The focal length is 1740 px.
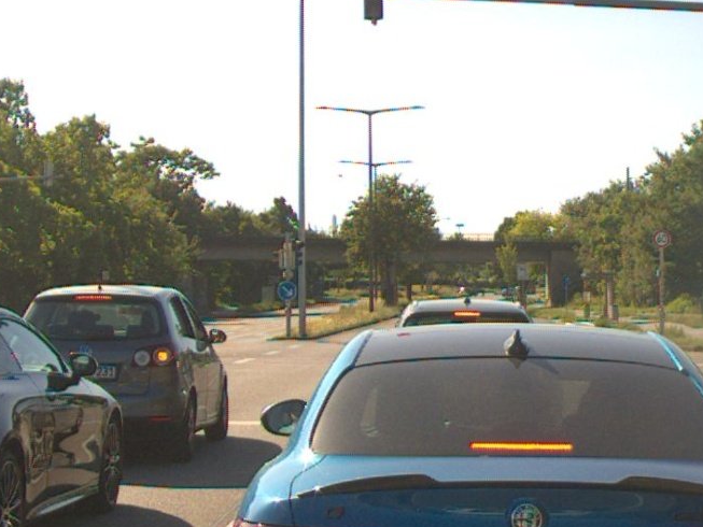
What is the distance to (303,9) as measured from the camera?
61994 millimetres

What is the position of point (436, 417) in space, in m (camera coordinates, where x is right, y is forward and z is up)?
(0.23, 4.64, -0.39)

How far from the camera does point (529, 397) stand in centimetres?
453

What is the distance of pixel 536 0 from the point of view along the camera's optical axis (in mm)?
24616

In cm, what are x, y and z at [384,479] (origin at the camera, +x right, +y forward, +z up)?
(9, 467, -55)

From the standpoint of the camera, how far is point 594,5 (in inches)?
970

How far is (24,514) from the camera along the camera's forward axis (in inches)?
387

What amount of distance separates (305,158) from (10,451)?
172ft

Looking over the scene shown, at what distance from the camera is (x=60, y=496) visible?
11088 mm

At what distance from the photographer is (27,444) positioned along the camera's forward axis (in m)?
9.99

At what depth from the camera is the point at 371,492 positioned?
15.0ft

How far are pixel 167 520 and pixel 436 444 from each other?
7696 millimetres

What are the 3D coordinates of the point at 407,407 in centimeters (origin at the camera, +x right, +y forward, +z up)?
(16, 499, -39)

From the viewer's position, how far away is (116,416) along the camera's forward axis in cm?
1272
